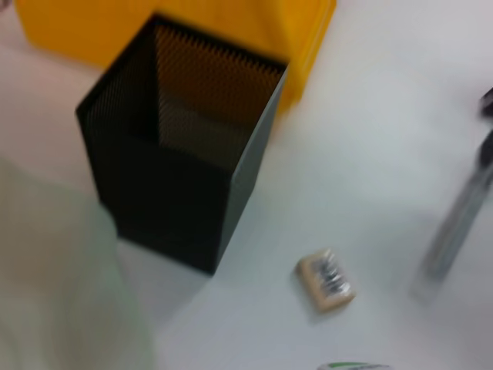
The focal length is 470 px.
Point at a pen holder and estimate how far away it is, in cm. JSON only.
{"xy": [176, 170], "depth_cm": 20.0}
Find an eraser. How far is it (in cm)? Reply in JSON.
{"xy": [327, 280], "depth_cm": 27.5}
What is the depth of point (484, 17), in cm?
44.0
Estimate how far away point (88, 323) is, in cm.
22.8
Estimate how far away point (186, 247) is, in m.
0.259
